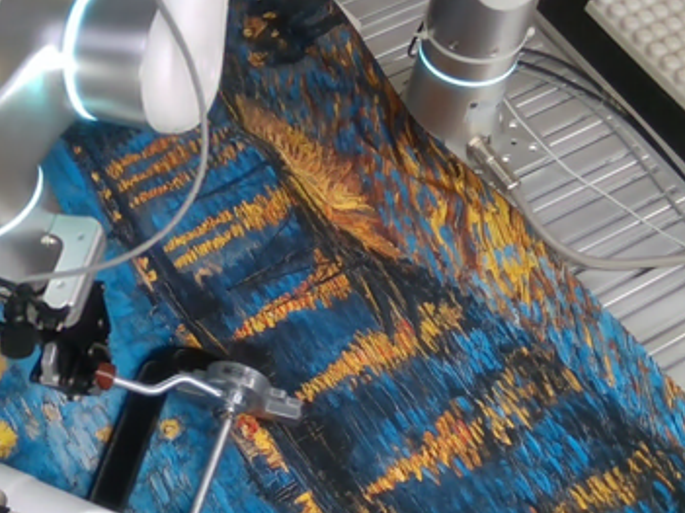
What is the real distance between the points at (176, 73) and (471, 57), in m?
0.571
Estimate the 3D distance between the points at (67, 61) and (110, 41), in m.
0.036
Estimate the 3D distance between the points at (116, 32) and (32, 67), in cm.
6.1
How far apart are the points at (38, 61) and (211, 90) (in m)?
0.124
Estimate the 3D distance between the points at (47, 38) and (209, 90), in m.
0.118
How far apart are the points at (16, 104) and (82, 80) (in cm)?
4.9
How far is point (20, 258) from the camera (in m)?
0.684
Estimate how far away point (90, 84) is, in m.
0.623
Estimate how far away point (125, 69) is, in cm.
60.7
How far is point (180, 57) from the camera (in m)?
0.602
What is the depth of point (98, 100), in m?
0.630
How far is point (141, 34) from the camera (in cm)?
60.0
